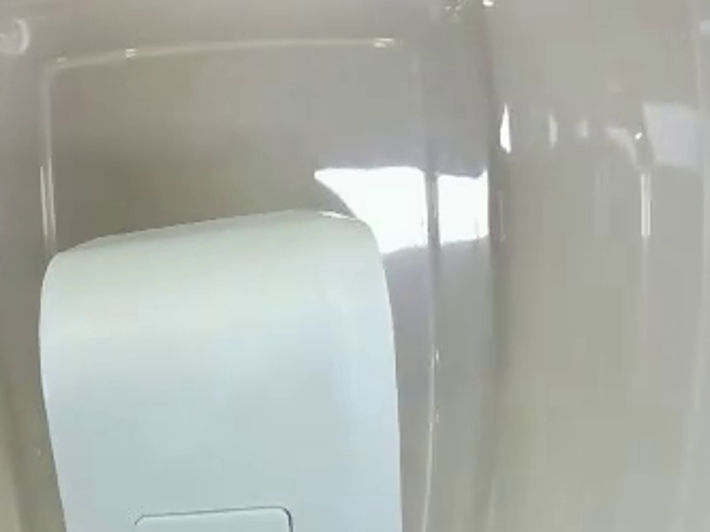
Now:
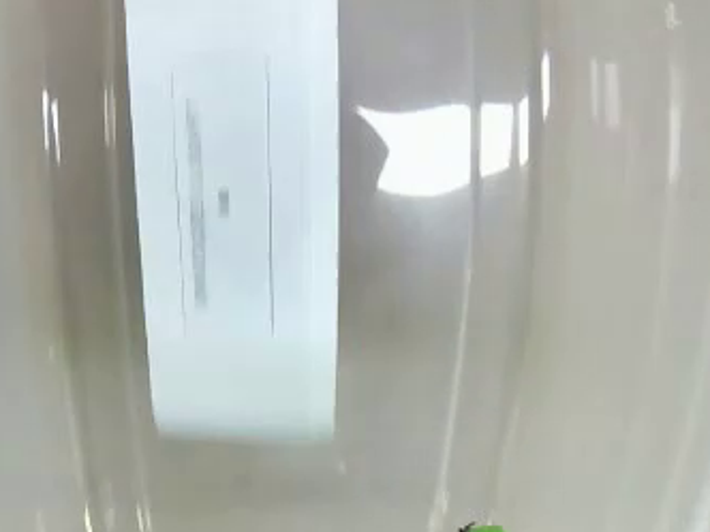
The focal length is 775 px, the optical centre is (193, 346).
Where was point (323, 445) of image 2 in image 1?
out of view
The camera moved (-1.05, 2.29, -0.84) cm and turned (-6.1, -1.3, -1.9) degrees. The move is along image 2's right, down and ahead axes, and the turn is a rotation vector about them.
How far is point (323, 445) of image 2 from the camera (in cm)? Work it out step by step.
In image 1: out of view, so can't triangulate
Depth by eye ≈ 27.9 cm
